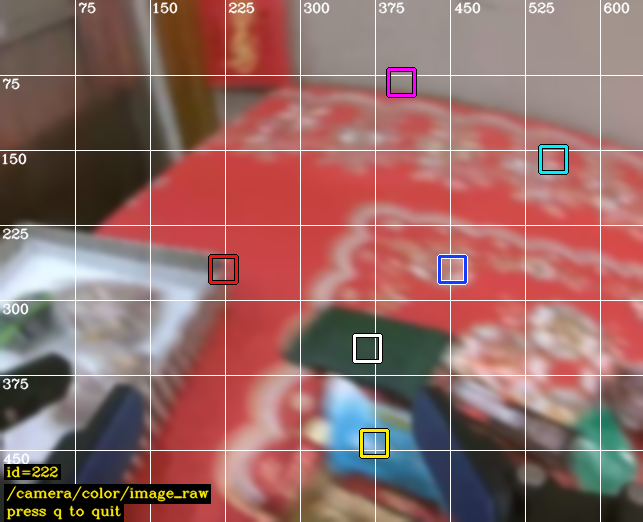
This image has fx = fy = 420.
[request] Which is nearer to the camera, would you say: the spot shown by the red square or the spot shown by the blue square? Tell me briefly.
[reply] That would be the spot shown by the red square.
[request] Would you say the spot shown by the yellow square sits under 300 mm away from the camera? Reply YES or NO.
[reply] YES.
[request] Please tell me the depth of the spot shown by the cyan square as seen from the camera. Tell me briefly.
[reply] Close to 451 mm.
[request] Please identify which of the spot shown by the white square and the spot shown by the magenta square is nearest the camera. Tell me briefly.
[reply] The spot shown by the white square, by the look of it.
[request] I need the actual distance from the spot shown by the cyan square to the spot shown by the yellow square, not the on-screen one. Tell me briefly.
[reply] They're about 434 mm apart.
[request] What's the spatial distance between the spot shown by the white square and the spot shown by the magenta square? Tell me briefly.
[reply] 500 mm or so.
